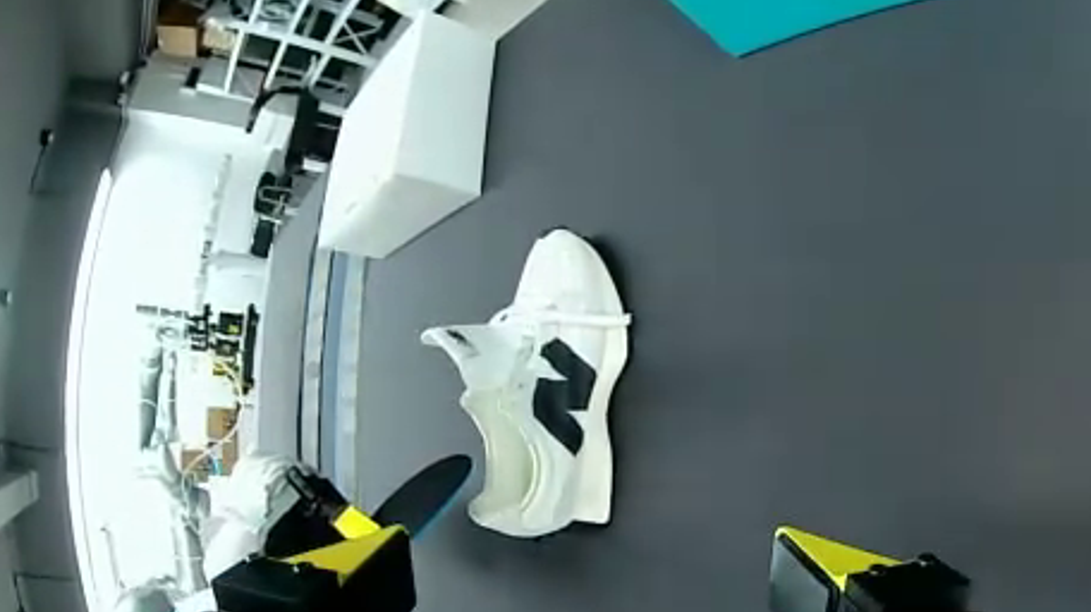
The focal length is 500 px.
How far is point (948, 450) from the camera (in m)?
0.26
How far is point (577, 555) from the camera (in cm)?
48.6
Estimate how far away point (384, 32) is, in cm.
353.7
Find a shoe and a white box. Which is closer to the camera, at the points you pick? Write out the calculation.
Shoe: at (544, 364), depth ≈ 42.9 cm
White box: at (405, 166), depth ≈ 59.2 cm
Depths: 42.9 < 59.2
Closer to the camera: shoe
